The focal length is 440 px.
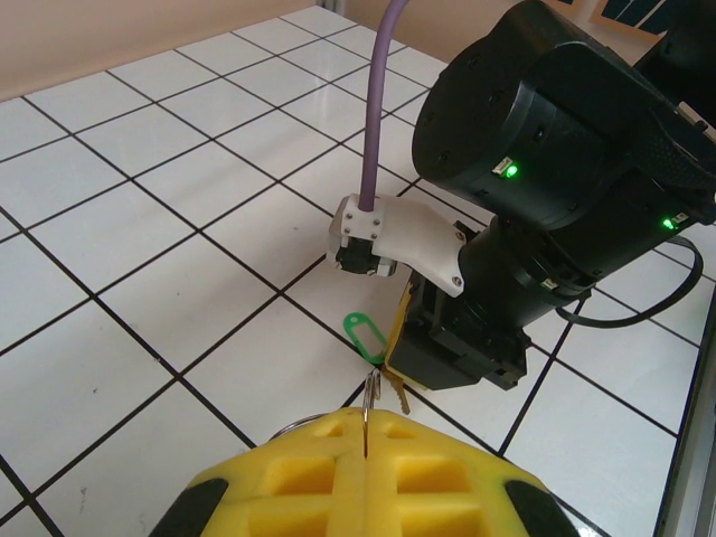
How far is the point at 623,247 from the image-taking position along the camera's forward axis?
187 millimetres

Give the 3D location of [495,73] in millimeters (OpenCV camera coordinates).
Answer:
(48, -68, 152)

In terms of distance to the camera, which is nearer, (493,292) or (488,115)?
(488,115)

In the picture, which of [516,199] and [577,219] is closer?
[516,199]

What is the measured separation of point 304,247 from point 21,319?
21.7 centimetres

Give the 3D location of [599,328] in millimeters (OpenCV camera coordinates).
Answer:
(191, 45, 344)

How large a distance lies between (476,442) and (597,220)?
0.587ft

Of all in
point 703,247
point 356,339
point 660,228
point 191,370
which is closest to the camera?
point 660,228

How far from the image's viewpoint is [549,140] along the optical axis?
149 mm

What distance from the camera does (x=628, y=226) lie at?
0.179 meters

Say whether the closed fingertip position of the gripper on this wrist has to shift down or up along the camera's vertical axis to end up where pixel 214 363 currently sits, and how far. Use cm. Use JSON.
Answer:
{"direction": "down", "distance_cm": 3.1}

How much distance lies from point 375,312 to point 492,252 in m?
0.149

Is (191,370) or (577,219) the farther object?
(191,370)

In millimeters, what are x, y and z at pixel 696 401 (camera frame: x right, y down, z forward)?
(263, 100, 338)

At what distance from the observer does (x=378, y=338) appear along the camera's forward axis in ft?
1.117

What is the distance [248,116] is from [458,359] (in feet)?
1.324

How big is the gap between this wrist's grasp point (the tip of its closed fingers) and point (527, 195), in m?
0.110

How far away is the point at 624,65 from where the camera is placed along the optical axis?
0.496ft

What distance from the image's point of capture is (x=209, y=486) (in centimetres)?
6.3

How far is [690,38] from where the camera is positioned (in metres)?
0.170

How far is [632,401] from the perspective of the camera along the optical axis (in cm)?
33.3

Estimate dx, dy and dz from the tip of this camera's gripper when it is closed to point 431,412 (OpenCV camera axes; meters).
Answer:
(0.051, 0.064, 0.214)

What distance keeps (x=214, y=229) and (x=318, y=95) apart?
10.57 inches

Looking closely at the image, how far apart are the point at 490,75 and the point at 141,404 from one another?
27.7 centimetres

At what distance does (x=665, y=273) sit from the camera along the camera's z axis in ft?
1.411

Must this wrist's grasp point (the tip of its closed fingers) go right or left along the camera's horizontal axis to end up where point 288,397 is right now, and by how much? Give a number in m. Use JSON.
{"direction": "left", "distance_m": 0.048}

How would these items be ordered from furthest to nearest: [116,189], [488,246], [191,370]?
[116,189], [191,370], [488,246]
